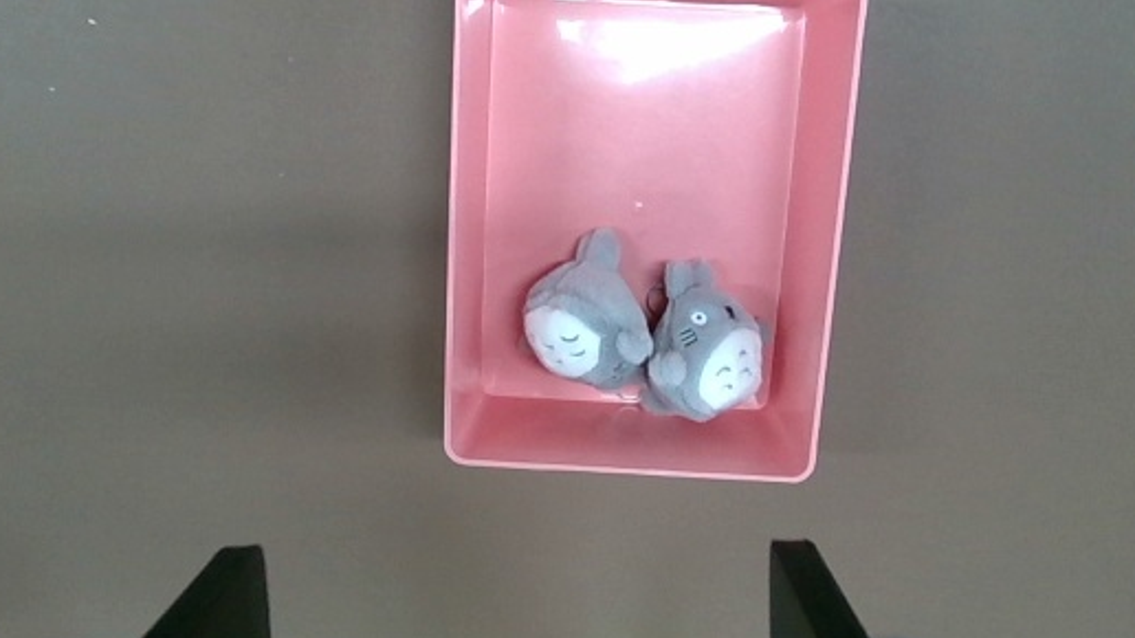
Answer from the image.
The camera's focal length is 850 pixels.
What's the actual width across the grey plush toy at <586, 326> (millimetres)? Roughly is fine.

78 millimeters

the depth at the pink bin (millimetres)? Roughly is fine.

604 millimeters

